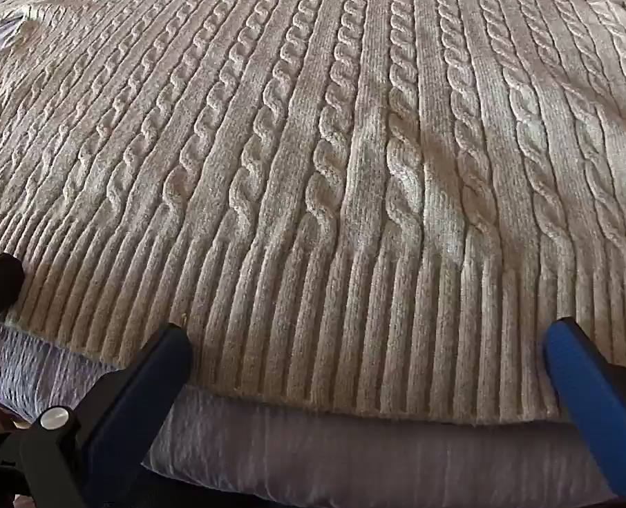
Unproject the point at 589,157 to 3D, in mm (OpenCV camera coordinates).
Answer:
(108, -36, 139)

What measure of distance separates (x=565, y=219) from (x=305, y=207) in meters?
0.09

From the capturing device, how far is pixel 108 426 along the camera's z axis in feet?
0.24

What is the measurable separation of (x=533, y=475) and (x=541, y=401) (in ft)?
0.07

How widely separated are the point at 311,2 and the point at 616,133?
7.32 inches

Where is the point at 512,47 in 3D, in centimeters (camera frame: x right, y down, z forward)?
(10.2, -10.7, 18.6)

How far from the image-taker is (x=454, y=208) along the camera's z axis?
0.13m

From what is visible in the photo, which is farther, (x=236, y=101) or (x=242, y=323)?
(x=236, y=101)

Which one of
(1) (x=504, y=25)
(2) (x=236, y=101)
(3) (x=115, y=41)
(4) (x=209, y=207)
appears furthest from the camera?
(3) (x=115, y=41)

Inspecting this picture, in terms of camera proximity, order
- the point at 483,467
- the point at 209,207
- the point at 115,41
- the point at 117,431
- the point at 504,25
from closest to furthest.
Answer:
1. the point at 117,431
2. the point at 483,467
3. the point at 209,207
4. the point at 504,25
5. the point at 115,41

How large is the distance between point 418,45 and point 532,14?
0.09 metres

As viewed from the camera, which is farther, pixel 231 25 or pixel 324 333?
pixel 231 25

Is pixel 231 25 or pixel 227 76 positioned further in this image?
pixel 231 25

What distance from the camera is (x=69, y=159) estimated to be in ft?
0.55

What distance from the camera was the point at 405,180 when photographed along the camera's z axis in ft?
0.47

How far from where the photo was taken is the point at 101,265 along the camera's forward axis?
137 mm

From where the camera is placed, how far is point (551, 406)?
98 millimetres

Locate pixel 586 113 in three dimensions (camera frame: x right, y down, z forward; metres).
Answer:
(0.117, -0.058, 0.148)

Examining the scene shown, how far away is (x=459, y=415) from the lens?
10.2cm

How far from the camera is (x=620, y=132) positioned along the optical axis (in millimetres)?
139

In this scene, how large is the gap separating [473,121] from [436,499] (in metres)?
0.14

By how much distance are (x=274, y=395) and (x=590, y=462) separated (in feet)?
0.30

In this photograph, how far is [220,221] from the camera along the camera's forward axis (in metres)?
0.14
